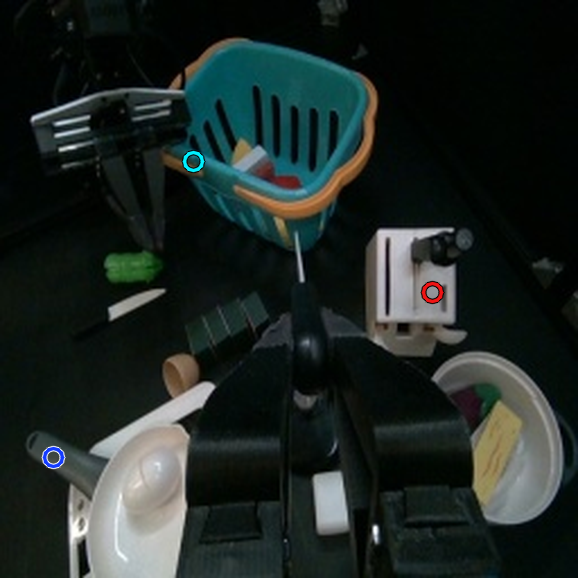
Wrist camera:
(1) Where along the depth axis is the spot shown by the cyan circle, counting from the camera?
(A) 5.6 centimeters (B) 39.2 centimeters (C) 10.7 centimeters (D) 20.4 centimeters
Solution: (B) 39.2 centimeters
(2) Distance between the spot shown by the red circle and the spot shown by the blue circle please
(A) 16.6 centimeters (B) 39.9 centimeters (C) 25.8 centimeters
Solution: (B) 39.9 centimeters
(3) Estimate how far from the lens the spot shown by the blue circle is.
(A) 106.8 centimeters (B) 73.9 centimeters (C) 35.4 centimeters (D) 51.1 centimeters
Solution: (C) 35.4 centimeters
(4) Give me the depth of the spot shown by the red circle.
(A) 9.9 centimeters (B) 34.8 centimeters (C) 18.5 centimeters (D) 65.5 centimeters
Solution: (B) 34.8 centimeters
